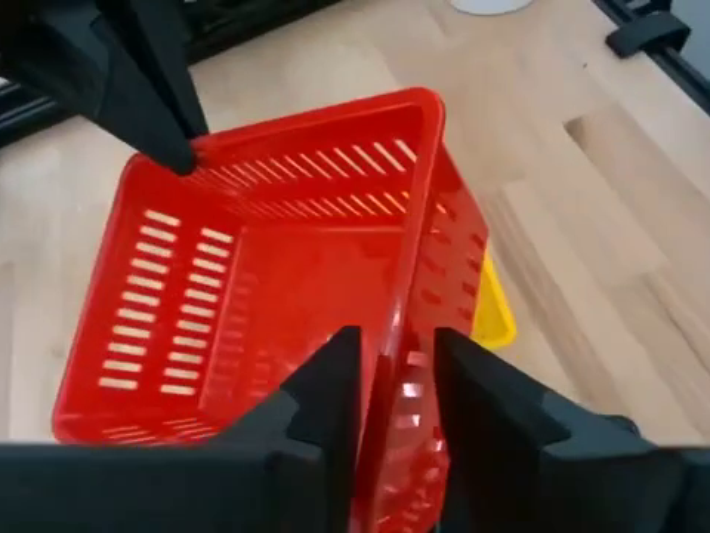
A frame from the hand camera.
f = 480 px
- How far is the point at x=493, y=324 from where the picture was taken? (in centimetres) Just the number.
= 26
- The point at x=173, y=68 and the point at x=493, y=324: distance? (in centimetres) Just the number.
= 19
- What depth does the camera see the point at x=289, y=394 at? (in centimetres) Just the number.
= 7
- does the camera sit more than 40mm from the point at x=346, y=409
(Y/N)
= Y
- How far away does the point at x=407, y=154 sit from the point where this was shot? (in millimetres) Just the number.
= 127
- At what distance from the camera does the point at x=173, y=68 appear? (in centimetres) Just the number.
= 16
